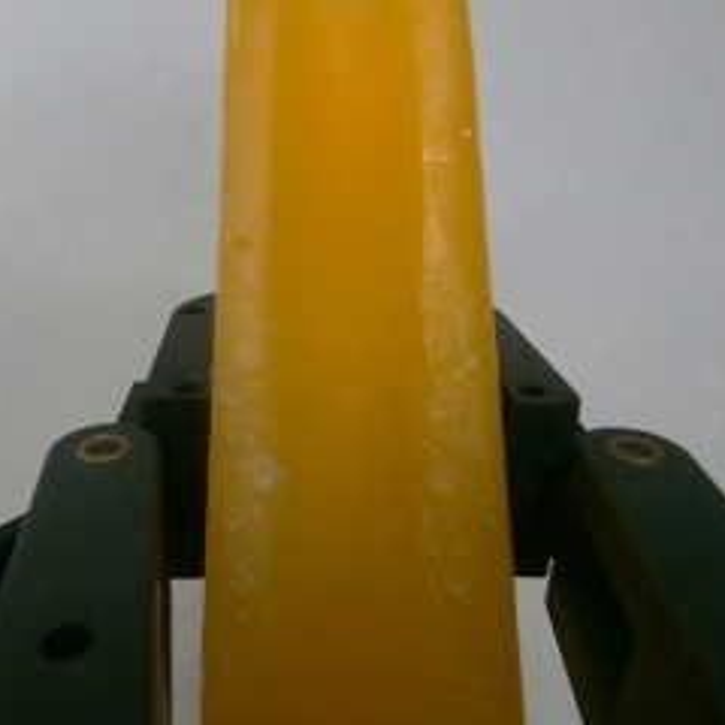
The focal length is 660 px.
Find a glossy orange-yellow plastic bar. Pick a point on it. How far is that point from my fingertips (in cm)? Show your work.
Where the fingertips would meet: pixel (319, 334), depth ≈ 10.8 cm
Glossy orange-yellow plastic bar: pixel (357, 560), depth ≈ 6.9 cm
Ahead = object depth - fingertip depth = 6.9 - 10.8 = -3.9 cm
Right of the fingertips ≈ 0.2 cm
Down from the fingertips ≈ 2.5 cm
Distance = √(ahead² + right² + down²) = √((-3.9)² + 0.2² + 2.5²) = 4.6 cm
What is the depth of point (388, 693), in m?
0.066
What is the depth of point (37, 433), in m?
0.179
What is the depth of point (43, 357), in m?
0.185
